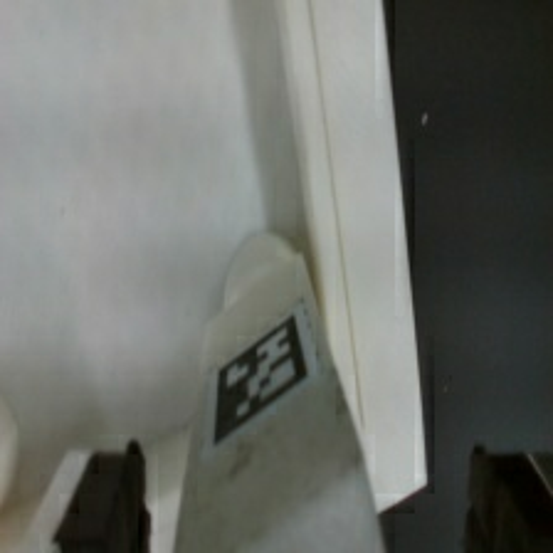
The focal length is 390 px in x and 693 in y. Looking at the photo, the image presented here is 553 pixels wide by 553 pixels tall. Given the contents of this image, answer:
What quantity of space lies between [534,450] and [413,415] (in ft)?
0.269

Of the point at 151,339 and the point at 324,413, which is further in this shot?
the point at 151,339

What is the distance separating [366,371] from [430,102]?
0.210 ft

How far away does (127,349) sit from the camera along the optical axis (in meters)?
0.146

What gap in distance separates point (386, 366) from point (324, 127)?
49mm

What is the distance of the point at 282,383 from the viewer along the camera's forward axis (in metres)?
0.079

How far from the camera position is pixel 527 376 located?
169 mm

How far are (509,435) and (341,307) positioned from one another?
10.0cm

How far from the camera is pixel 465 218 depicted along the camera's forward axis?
0.155 metres

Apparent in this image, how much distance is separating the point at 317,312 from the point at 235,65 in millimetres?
67

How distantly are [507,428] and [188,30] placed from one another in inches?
6.31

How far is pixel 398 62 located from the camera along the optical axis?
144 mm

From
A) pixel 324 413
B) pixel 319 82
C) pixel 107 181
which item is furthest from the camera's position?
pixel 107 181

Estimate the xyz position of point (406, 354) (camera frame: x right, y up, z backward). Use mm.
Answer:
(42, -15, -129)

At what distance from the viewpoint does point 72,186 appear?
13.6 cm

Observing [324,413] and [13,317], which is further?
[13,317]

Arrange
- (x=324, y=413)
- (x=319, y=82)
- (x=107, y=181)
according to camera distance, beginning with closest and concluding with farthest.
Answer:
(x=324, y=413), (x=319, y=82), (x=107, y=181)

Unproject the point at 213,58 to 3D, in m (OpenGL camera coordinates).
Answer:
(-0.023, 0.041, -0.134)

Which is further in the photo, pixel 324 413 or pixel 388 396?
pixel 388 396

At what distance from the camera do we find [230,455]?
0.072 meters

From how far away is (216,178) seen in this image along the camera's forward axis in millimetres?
140

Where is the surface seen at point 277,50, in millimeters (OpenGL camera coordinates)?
(-1, 43, -136)

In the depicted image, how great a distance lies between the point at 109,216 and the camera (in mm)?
138
